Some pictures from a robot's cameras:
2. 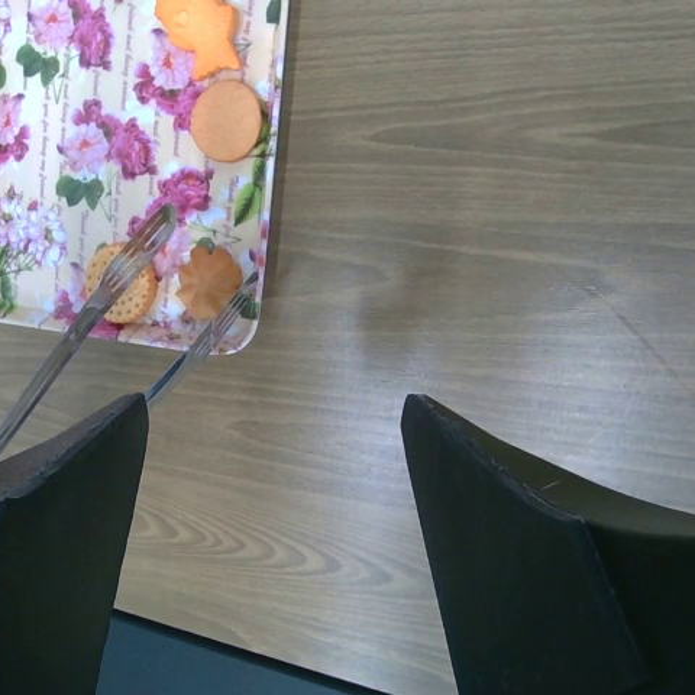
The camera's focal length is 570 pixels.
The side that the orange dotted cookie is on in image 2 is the left.
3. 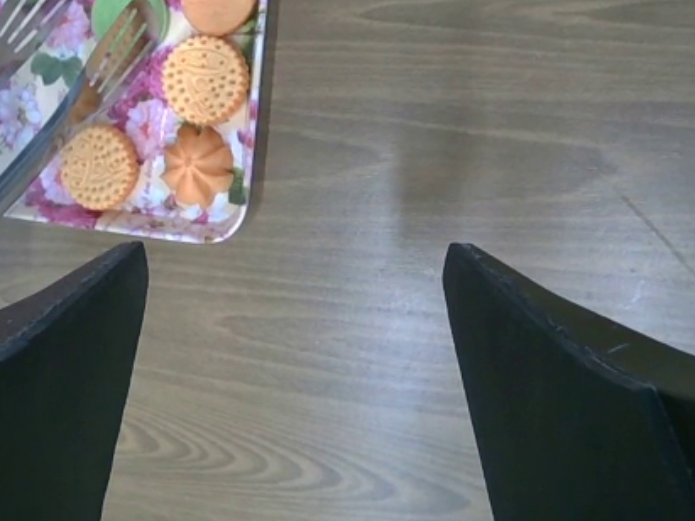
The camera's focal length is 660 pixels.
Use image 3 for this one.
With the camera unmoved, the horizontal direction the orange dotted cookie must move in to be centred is right.
